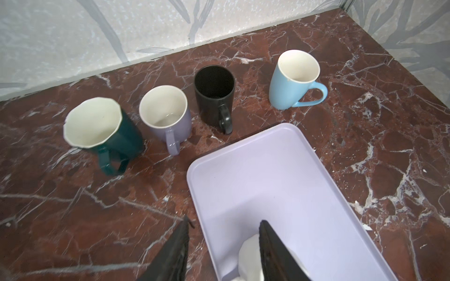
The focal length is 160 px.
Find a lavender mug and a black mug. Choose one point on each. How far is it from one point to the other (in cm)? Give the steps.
Lavender mug: pixel (164, 112), depth ≈ 35.2 cm
Black mug: pixel (214, 83), depth ≈ 34.6 cm
Difference across the image ≈ 12.6 cm
Depth difference = 35.2 - 34.6 = 0.6 cm
Distance = √(difference across the image² + depth difference²) = √(12.6² + 0.6²) = 12.6 cm
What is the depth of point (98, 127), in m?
0.279
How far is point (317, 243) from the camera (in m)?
0.286
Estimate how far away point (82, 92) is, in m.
0.399
